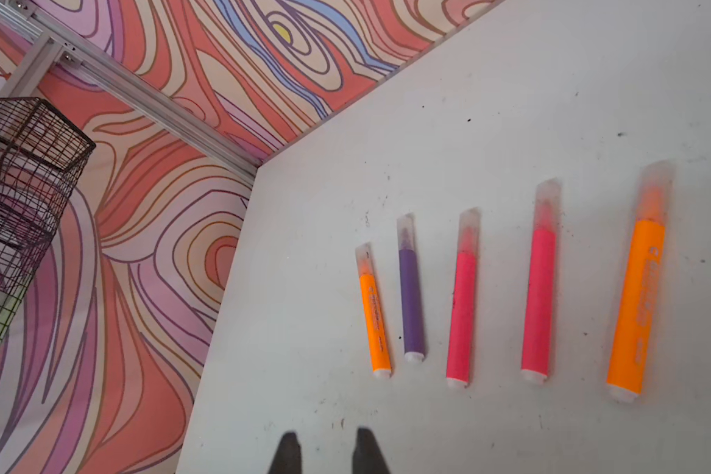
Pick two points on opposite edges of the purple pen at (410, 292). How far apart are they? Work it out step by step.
Actual size ≈ 13.6 cm
Edges: (405, 215), (415, 361)
Size in the image = sqrt((415 - 405)^2 + (361 - 215)^2) = 146 px
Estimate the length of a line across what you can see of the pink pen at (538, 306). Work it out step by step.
Actual size ≈ 13.9 cm
Edges: (534, 383), (547, 181)
Size in the image = sqrt((547 - 534)^2 + (383 - 181)^2) = 202 px
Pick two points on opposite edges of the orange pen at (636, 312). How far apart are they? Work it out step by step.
Actual size ≈ 14.3 cm
Edges: (621, 402), (662, 161)
Size in the image = sqrt((662 - 621)^2 + (402 - 161)^2) = 244 px
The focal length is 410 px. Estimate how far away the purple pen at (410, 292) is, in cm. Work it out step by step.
Distance = focal length * actual size / size in the image = 410 * 13.6 / 146 = 38.2 cm
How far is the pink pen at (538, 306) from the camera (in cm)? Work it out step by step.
Distance = focal length * actual size / size in the image = 410 * 13.9 / 202 = 28.2 cm
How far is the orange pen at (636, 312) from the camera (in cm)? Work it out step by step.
Distance = focal length * actual size / size in the image = 410 * 14.3 / 244 = 24.0 cm
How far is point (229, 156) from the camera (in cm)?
79.0
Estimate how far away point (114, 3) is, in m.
0.599
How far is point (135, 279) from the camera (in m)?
0.637
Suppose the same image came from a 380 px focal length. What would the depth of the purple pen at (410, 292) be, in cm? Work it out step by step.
Distance = focal length * actual size / size in the image = 380 * 13.6 / 146 = 35.4 cm
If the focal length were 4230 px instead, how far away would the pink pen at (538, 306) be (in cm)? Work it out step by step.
Distance = focal length * actual size / size in the image = 4230 * 13.9 / 202 = 291.1 cm
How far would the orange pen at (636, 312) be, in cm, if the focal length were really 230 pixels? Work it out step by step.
Distance = focal length * actual size / size in the image = 230 * 14.3 / 244 = 13.5 cm
